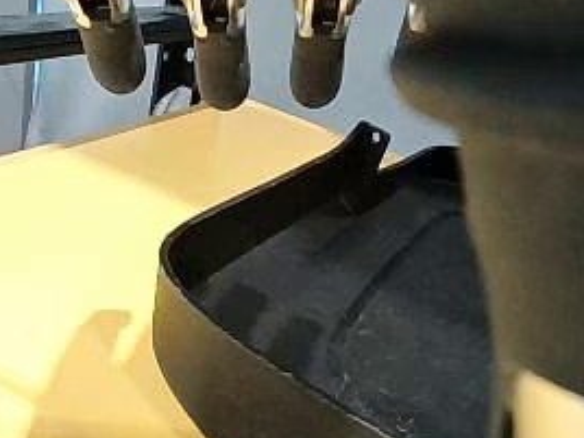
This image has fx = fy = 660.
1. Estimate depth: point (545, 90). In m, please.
~0.054 m.
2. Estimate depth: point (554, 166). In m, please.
~0.056 m.
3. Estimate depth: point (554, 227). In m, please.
~0.059 m.
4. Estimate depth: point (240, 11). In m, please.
~0.155 m.
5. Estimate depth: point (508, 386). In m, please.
~0.076 m.
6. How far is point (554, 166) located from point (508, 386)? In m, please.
~0.030 m.
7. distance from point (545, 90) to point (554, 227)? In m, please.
~0.012 m.
